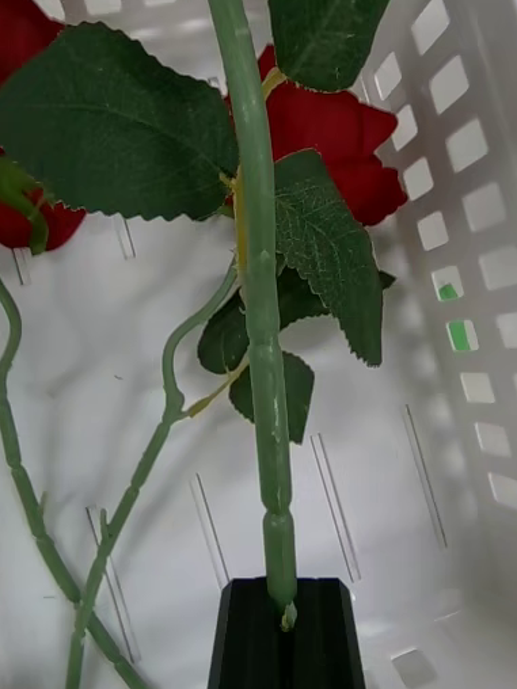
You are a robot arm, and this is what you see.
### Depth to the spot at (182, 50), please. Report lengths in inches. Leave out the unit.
9.9

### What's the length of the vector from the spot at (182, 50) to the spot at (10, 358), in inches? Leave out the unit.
6.5

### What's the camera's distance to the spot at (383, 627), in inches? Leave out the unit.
10.1

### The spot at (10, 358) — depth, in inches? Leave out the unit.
9.3

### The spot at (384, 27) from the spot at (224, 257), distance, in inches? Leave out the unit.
4.8

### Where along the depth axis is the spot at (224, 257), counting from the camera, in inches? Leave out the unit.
9.8

